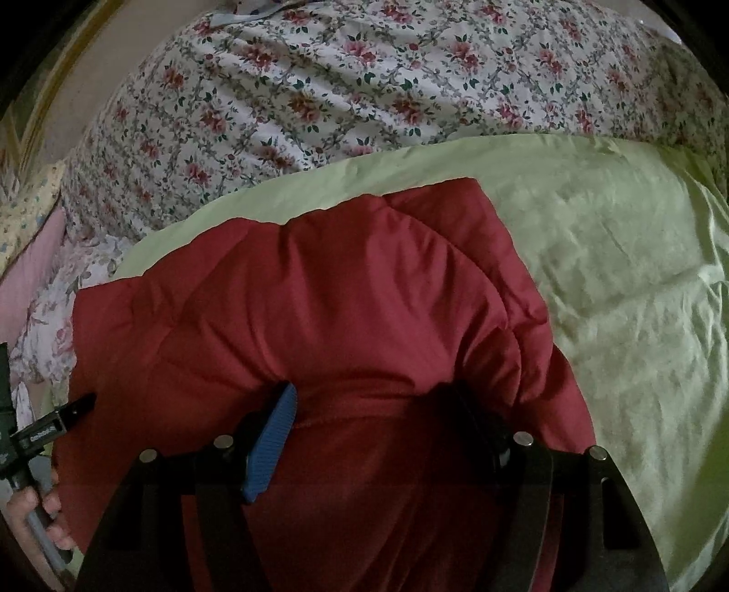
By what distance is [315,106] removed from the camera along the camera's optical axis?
30.1 cm

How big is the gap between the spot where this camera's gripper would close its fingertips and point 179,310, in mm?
116

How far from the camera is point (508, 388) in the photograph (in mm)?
94

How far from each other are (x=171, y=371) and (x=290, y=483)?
82 millimetres

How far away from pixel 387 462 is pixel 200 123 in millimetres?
479

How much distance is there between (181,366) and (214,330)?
2.7cm

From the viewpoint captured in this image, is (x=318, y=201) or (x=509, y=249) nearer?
(x=509, y=249)

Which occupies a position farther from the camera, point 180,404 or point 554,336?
point 554,336

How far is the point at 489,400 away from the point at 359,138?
1.240 feet

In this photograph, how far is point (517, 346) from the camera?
0.323 ft

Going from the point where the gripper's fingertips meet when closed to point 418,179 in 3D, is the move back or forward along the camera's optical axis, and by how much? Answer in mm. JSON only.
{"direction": "forward", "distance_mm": 177}

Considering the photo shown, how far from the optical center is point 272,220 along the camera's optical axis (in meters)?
0.334

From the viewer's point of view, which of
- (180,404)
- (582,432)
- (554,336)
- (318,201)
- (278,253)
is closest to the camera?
(582,432)

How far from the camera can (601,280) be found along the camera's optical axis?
161 millimetres

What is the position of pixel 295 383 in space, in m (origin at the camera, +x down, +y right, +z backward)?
(0.029, -0.030, -0.109)

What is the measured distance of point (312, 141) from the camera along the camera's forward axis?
0.349 metres

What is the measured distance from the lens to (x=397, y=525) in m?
0.074

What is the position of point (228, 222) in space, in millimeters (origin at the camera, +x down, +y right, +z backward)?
(-61, -98, -169)

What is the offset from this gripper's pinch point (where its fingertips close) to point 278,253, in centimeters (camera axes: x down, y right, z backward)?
(-6.6, -4.7, -0.5)

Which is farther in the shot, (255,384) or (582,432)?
(255,384)

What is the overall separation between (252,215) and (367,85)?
237mm

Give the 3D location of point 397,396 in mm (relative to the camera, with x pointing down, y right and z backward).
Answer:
(32, 10, -102)

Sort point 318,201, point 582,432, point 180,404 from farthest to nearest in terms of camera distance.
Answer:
point 318,201 > point 180,404 > point 582,432

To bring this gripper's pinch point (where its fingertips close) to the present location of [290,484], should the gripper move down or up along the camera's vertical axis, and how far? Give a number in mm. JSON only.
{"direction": "down", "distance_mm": 27}

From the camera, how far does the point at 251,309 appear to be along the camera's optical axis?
0.390ft

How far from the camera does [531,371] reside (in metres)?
0.094

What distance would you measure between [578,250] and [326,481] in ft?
0.796
